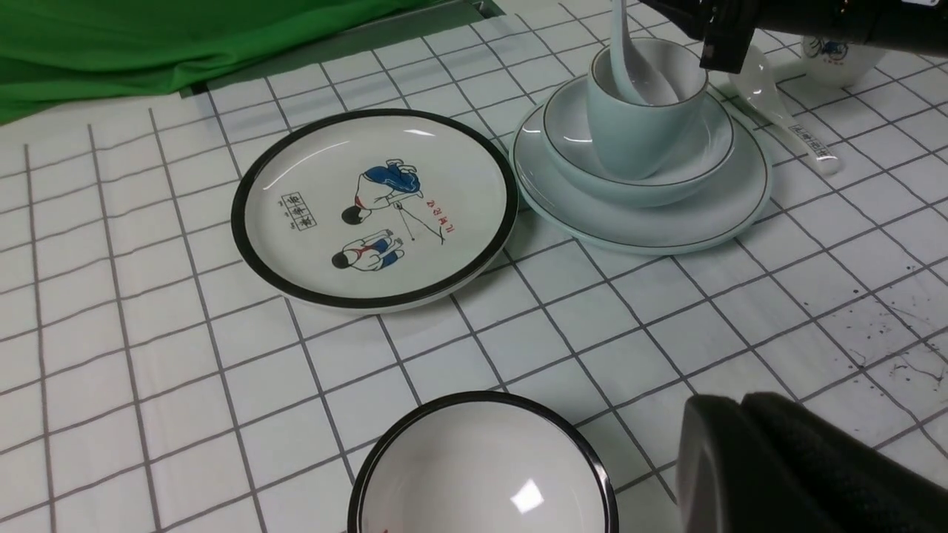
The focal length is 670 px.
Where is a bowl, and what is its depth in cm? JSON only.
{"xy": [482, 467], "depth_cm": 32.7}
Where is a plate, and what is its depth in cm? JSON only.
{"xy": [373, 213], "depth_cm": 46.2}
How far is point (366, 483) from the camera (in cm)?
29.1
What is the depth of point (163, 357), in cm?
39.6
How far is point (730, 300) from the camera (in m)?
0.418
